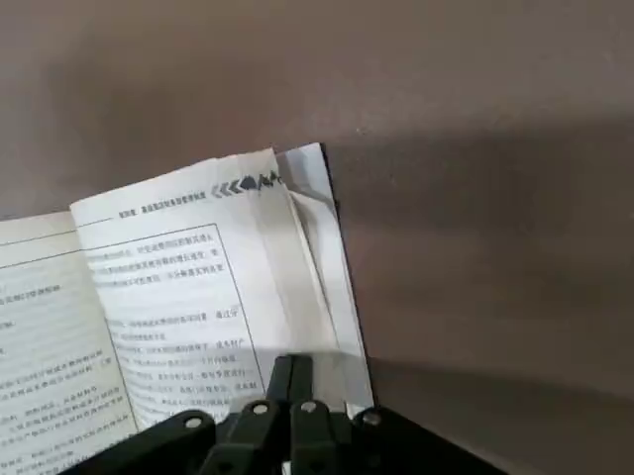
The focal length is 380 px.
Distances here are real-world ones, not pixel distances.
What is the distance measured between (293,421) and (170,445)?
3.1 centimetres

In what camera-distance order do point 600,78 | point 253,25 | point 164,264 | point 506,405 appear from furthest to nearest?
point 164,264 → point 253,25 → point 506,405 → point 600,78

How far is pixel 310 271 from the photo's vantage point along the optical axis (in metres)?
0.143

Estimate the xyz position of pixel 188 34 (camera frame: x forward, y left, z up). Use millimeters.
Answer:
(168, 57, 90)

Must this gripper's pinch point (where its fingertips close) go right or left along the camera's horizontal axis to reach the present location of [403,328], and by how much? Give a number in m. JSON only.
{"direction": "right", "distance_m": 0.039}

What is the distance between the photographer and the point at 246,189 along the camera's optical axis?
14.3 cm

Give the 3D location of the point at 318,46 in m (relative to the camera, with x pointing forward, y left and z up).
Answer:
(0.131, 0.000, 0.066)

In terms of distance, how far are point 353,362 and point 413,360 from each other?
0.077ft

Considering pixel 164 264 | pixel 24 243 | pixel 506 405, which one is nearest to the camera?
pixel 506 405

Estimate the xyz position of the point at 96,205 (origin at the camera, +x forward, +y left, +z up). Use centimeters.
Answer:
(18.0, 10.4, 1.6)

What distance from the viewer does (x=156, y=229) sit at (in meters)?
0.164

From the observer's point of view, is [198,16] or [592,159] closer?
[592,159]

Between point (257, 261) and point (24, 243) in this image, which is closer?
point (257, 261)

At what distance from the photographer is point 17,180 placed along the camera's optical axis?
325 mm

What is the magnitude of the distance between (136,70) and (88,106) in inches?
2.39

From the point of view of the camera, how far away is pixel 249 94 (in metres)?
0.154

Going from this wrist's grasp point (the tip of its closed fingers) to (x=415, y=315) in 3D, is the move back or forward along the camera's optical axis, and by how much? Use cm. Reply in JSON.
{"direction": "back", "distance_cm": 2.3}

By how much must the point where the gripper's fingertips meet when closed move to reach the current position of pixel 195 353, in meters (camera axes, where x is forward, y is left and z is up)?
(0.011, 0.045, 0.004)

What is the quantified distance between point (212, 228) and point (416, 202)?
0.259 feet

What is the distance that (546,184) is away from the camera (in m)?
0.100

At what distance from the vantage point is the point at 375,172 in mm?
129

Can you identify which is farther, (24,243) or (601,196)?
(24,243)

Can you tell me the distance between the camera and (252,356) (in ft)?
0.505

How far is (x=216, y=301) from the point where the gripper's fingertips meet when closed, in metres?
0.044

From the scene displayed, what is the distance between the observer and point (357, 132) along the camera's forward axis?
0.130 metres
